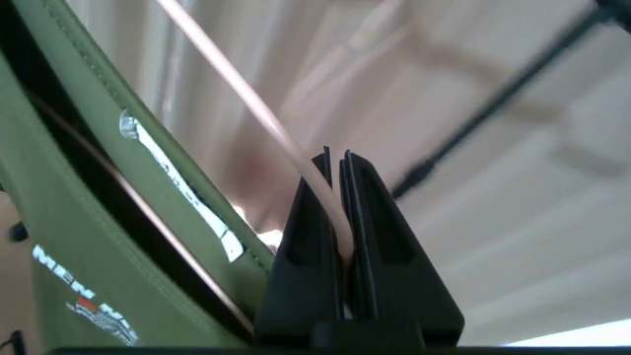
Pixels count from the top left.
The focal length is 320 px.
Need the camera-distance difference: the surface at [245, 61] minus the surface at [498, 31].
Depth difference is 5.1 inches.

Compute the depth of the surface at [230, 118] in camera coordinates.
31.6 inches.

Depth of the surface at [403, 32] from the viewer?
Estimated at 22.9 inches.

